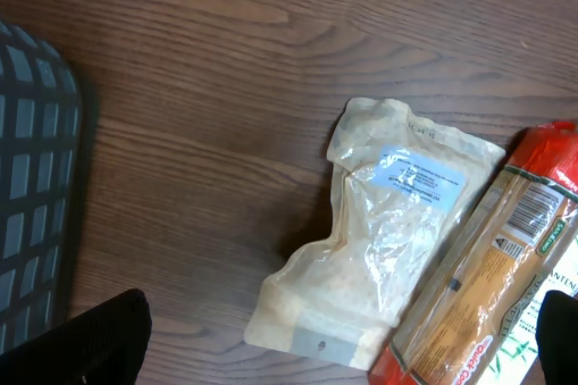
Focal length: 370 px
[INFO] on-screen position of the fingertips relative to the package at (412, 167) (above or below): below
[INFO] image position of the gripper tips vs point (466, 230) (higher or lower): lower
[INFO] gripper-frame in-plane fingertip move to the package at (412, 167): 58 millimeters to the right; 42 millimeters down
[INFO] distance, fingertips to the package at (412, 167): 202 millimeters
